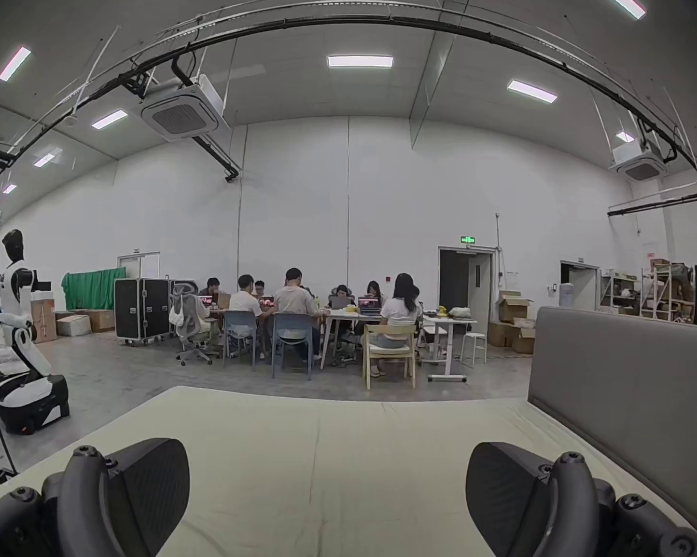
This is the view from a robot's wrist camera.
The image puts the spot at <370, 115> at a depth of 6.10 metres.
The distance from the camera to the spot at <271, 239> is 6.01 metres.
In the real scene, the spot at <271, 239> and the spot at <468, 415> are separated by 5.65 metres, point to point.
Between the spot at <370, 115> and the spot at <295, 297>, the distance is 5.35 metres.
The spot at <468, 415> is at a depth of 1.06 metres.
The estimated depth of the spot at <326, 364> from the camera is 3.71 metres.
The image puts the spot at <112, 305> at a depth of 5.69 metres.
